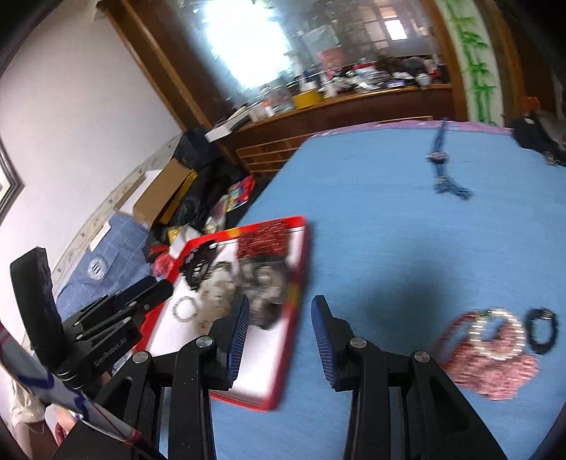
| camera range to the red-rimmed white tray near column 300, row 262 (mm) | 274 |
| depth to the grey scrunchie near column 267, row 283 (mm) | 216 |
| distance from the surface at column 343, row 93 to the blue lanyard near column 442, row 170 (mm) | 544 |
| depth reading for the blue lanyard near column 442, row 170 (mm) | 292 |
